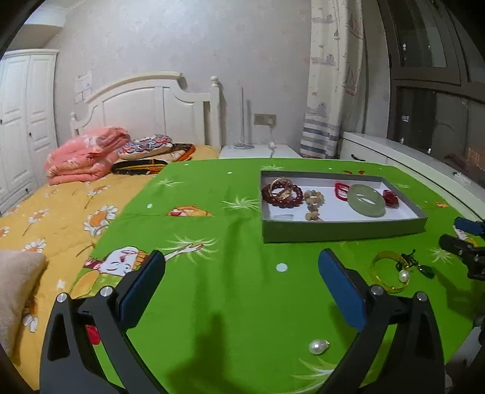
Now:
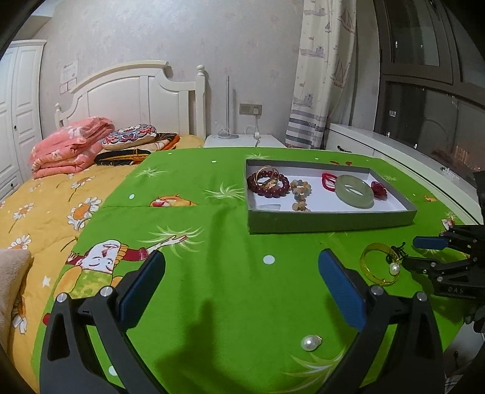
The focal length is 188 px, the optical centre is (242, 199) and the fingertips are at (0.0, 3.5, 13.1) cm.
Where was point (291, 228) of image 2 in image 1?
[304, 237]
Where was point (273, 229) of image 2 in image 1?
[287, 239]
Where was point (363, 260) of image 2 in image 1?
[372, 268]
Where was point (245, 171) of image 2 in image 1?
[260, 182]
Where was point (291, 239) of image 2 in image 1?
[304, 248]
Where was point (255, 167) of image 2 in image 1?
[270, 178]
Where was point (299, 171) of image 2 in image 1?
[312, 181]
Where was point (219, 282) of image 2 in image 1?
[232, 288]
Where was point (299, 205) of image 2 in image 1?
[312, 215]
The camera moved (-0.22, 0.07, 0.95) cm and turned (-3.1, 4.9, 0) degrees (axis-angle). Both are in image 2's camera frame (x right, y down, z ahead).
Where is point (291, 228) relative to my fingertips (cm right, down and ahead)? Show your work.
Same point in image 1: (304, 237)
Lens distortion: small
Without the rotation = (304, 237) rotated by (3.1, -4.9, 0) degrees = (286, 226)
Disparity in x = 286 − 291 = -5 px, too small to triangulate
Depth ≈ 21.4 cm
Right of the camera ≈ 5.8 cm
Down from the camera ≈ 3.4 cm
Offset = (right, down, depth) − fingertips = (5.8, 3.4, 21.4) − (0.0, 3.5, 13.1) = (5.8, -0.1, 8.3) cm
Would the fingertips close on that exact spot? no
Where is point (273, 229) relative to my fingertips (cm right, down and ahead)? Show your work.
Same point in image 1: (287, 239)
Lens distortion: small
Without the rotation = (287, 239) rotated by (3.1, -4.9, 0) degrees = (270, 228)
Disparity in x = 270 − 273 = -3 px, too small to triangulate
Depth ≈ 21.4 cm
Right of the camera ≈ 3.7 cm
Down from the camera ≈ 3.5 cm
Offset = (right, down, depth) − fingertips = (3.7, 3.5, 21.4) − (0.0, 3.5, 13.1) = (3.7, 0.0, 8.3) cm
Would the fingertips close on that exact spot? no
